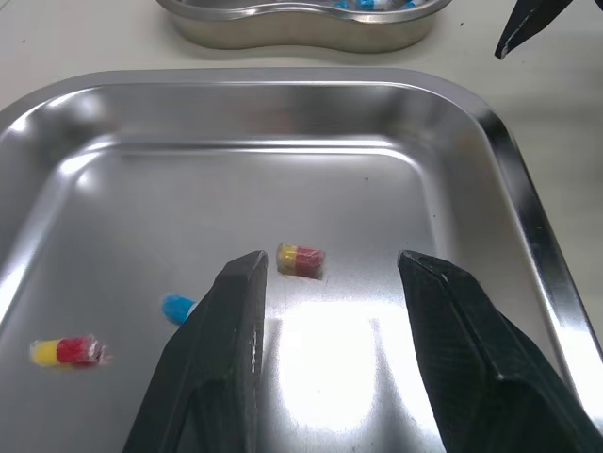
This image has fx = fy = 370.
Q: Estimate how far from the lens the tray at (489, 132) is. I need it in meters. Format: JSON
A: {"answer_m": 0.139}
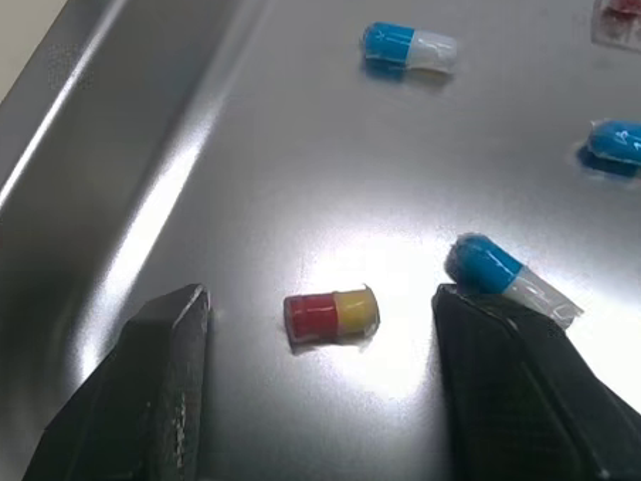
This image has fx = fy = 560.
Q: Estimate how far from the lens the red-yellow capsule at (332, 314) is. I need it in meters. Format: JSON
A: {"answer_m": 0.099}
